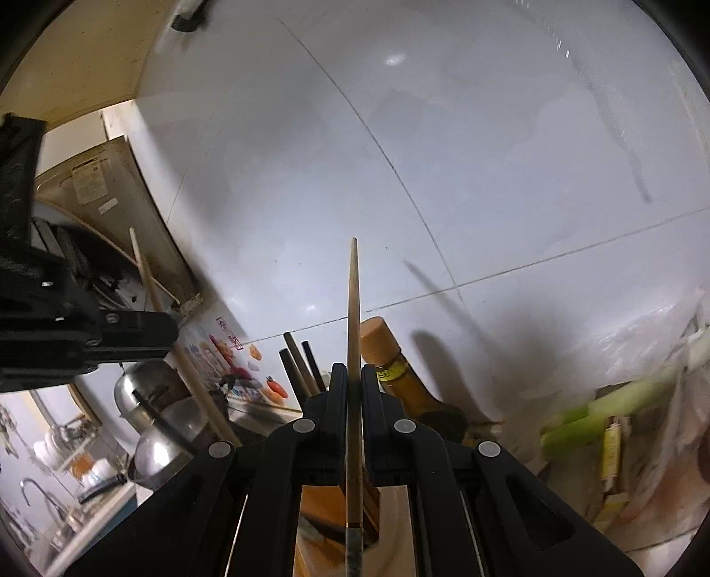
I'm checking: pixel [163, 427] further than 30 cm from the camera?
yep
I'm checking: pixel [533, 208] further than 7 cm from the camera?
yep
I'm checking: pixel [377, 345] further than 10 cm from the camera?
yep
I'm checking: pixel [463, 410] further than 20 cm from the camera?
yep
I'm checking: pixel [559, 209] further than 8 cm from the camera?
yep
